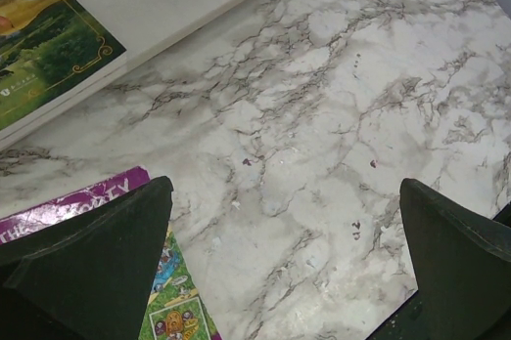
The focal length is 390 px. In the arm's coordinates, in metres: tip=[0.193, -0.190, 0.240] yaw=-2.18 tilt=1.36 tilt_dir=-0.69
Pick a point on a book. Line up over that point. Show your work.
Book: pixel (178, 338)
Spot straight below the gripper: (203, 268)
Offset right in the picture: about -0.016 m
Offset up in the picture: about -0.055 m
Picture right, in the arm's axes = (cos(yaw), sin(yaw)) = (cos(-2.18), sin(-2.18)) = (-0.572, -0.820)
Picture up, in the arm's axes = (-sin(yaw), cos(yaw)) = (0.820, -0.572)
Move = offset right * picture right + offset up * picture up = -0.016 * (-0.572, -0.820) + (-0.055) * (0.820, -0.572) = (-0.036, 0.045) m
Goal = tip + move = (0.193, -0.190) + (-0.036, 0.045) = (0.157, -0.145) m
Length of the move = sqrt((-0.036)^2 + 0.045^2) = 0.058 m
Lined up before the move (within 0.02 m)? 0.058 >= 0.02, so no
